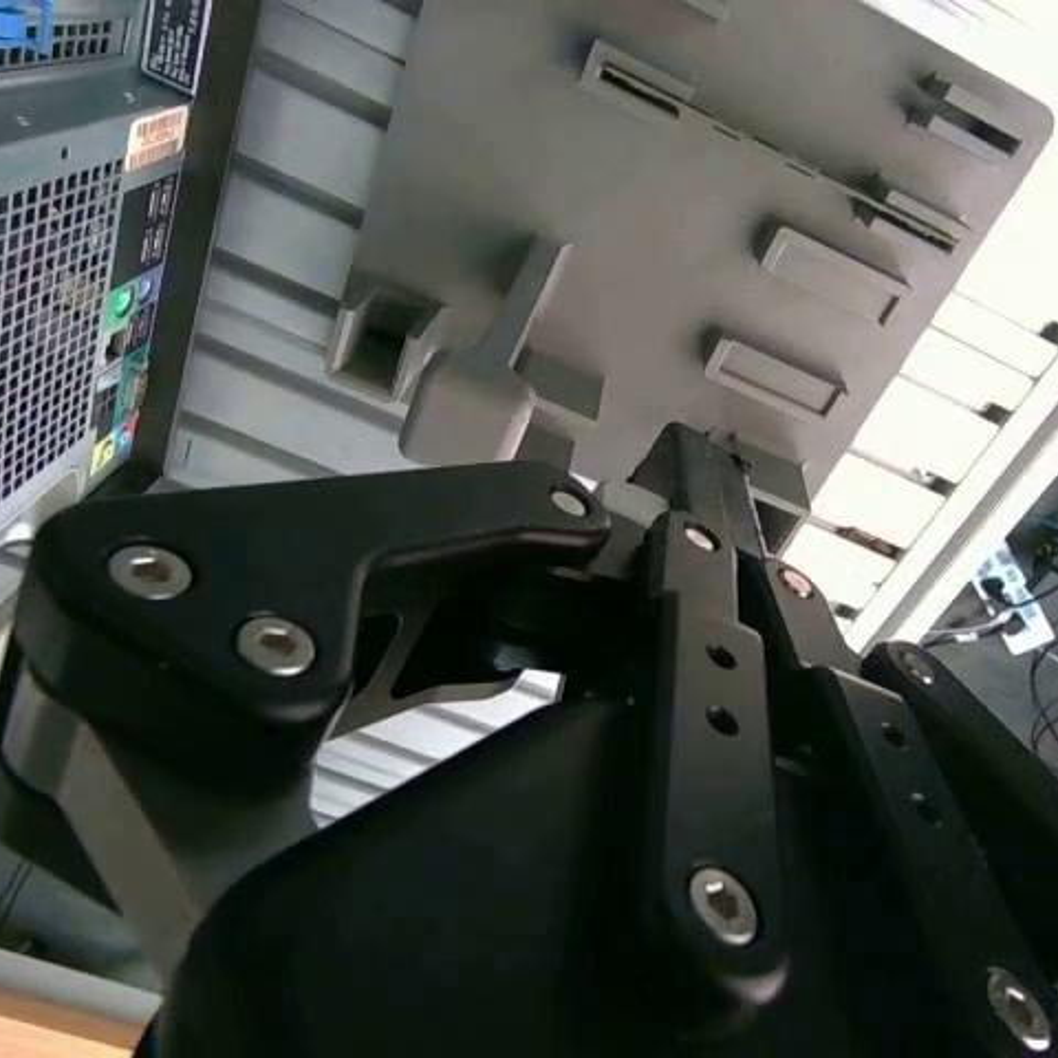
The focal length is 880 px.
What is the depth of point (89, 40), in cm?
26.8
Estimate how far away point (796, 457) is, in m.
0.38
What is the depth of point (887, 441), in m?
0.38
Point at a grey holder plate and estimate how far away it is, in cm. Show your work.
Pixel: (686, 142)
Edge pixels: (409, 60), (911, 346)
Span in pixels = sqrt((911 - 409)**2 + (346 - 60)**2) = 578 px
Physical span ~ 21.7 cm
Distance = focal length * physical span / span in pixels = 880 * 21.7 / 578 = 33.0 cm
